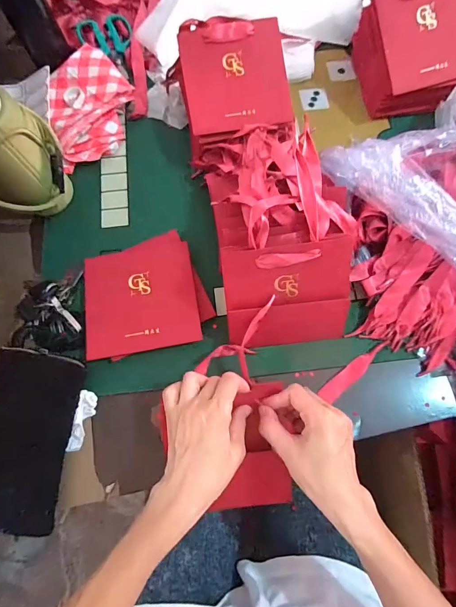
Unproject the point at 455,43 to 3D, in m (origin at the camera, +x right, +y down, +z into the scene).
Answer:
(0.329, -0.376, 0.496)

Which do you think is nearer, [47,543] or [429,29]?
[429,29]

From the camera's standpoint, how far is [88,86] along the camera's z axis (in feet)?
1.729

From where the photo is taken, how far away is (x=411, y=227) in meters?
0.393

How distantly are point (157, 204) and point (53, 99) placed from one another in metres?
0.234

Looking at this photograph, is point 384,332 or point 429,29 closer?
point 384,332

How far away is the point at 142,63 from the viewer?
1.844 ft

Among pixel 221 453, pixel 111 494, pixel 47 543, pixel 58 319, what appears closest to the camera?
pixel 221 453

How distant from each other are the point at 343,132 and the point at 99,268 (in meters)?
0.425

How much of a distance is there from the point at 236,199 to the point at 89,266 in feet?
0.709

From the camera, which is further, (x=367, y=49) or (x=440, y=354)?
(x=367, y=49)

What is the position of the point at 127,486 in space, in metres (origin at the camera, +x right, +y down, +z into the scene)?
(-0.119, 0.216, 0.403)

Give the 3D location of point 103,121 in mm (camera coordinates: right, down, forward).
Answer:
(-190, -278, 521)

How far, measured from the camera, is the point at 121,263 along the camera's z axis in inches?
18.02

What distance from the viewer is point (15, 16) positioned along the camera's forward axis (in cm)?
49.3

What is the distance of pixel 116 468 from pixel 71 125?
1.562ft

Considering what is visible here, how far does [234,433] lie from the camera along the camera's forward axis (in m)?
0.354

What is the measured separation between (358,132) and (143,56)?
1.227 ft

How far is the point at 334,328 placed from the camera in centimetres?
41.9

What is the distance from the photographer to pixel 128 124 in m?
0.536

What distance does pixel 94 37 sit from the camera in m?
0.579

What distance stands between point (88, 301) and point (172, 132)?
302 millimetres

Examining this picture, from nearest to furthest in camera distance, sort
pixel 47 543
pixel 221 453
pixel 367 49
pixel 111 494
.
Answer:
pixel 221 453
pixel 111 494
pixel 367 49
pixel 47 543
